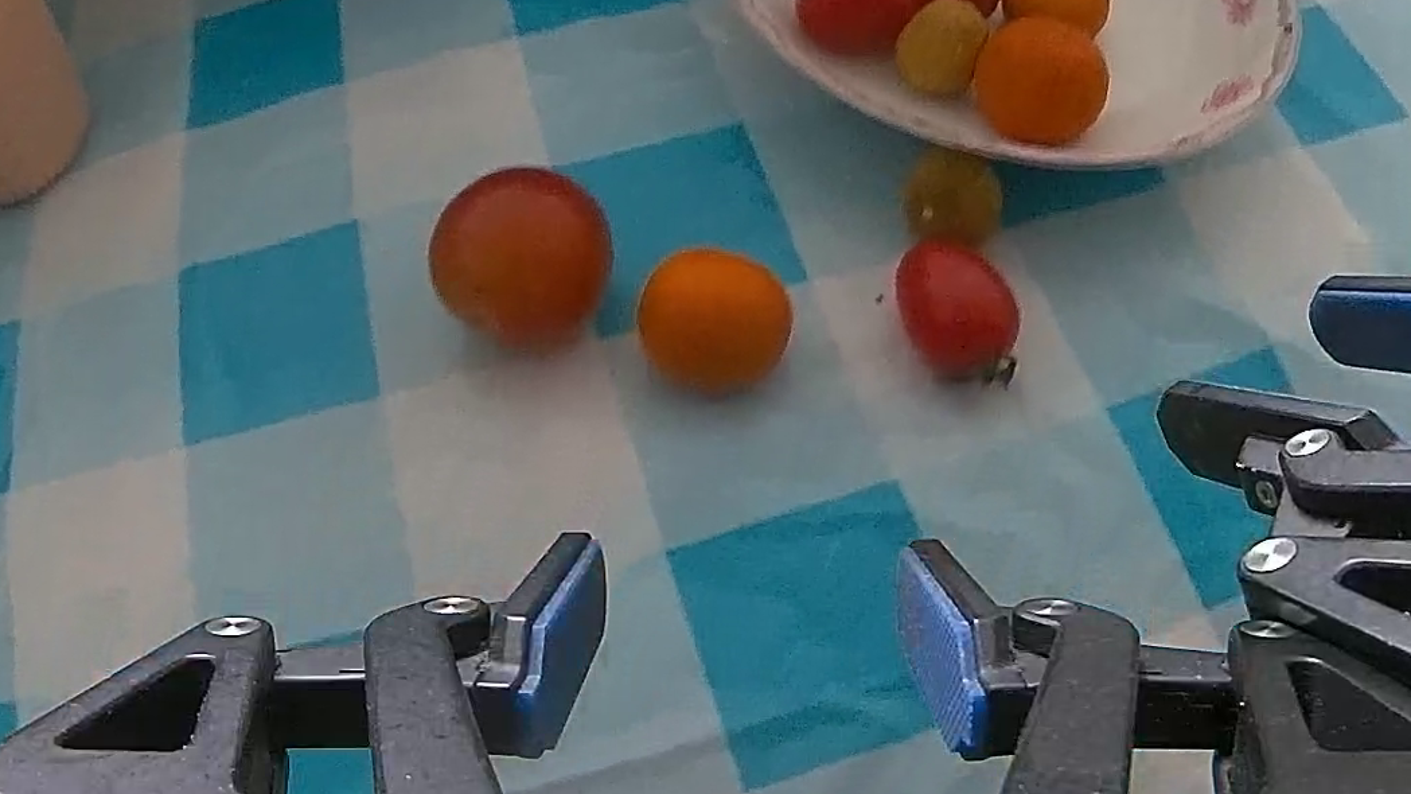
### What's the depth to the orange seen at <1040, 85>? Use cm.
25.6 centimetres

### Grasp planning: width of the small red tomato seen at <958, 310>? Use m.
0.030 metres

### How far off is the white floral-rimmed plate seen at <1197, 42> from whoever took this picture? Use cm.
29.3 centimetres

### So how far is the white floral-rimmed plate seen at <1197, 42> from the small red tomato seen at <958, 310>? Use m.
0.144 metres

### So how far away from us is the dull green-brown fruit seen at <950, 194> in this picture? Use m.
0.250 metres

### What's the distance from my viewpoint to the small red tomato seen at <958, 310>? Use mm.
230 millimetres

